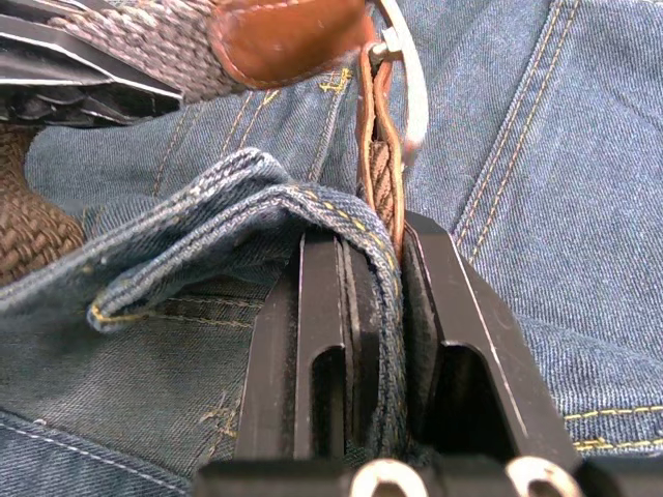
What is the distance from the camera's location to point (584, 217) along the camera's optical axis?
122mm

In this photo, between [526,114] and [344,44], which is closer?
[344,44]

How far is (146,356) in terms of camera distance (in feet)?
0.366

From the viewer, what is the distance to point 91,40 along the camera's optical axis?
0.338ft

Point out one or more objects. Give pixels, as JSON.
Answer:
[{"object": "buckle", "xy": [409, 71]}]

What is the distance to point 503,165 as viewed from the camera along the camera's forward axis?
0.442 ft

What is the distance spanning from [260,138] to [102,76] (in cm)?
7.8

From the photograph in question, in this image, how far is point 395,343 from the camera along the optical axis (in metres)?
0.064

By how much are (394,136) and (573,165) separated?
0.087 meters

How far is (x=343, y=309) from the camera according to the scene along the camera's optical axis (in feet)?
0.202

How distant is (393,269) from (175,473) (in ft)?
0.237

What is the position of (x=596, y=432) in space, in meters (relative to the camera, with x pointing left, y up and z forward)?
(-0.052, -0.036, 0.078)

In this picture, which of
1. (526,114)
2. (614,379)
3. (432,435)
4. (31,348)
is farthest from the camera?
(526,114)

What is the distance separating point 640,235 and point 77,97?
0.159 m

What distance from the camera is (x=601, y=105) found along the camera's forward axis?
14.9 centimetres

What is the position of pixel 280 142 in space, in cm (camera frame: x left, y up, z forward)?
(2.1, 4.3, 16.9)

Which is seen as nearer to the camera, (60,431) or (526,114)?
(60,431)

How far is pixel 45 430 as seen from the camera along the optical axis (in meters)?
0.105
